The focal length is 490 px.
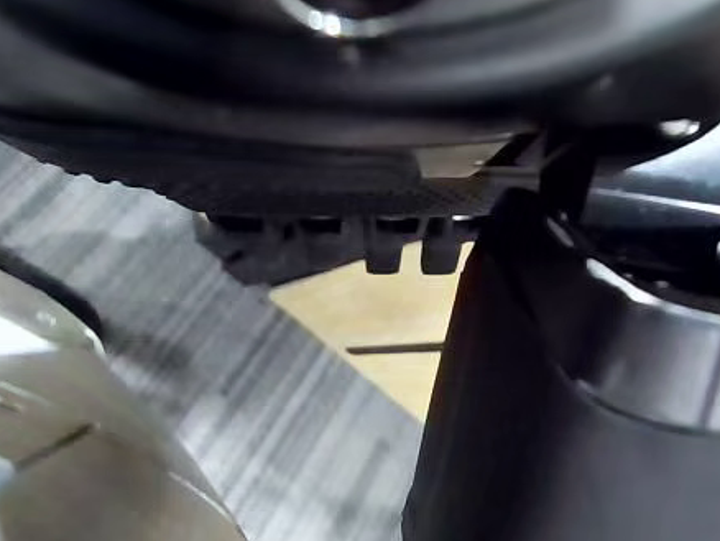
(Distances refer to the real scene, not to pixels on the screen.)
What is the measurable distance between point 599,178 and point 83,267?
64.4 cm

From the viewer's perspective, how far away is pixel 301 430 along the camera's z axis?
2.457 feet

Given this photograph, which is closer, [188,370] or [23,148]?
[23,148]

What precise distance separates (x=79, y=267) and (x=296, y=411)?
361mm

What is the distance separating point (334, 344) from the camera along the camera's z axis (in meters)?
0.76

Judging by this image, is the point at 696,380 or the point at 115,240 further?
the point at 115,240

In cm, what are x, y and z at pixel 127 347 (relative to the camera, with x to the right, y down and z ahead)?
(-29.6, 9.9, 61.8)

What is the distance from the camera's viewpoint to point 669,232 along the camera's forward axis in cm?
5.9

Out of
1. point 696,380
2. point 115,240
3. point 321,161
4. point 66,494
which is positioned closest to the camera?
point 696,380

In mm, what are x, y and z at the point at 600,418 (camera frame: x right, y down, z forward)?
(23, 14, 46)

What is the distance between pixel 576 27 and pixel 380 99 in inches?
0.76

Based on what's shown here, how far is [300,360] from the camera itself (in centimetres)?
74.8

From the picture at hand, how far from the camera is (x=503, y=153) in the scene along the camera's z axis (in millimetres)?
62

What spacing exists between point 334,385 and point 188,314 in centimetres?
25.5

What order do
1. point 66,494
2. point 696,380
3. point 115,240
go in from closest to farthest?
point 696,380, point 66,494, point 115,240

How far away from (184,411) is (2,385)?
1.747 feet

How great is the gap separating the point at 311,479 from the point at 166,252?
0.41 meters

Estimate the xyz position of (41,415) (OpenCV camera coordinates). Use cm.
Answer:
(-10.3, 4.7, 15.6)

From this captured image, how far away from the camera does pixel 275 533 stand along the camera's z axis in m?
0.73

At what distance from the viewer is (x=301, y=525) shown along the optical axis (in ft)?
2.45

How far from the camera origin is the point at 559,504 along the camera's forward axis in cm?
4.9

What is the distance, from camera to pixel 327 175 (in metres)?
0.07
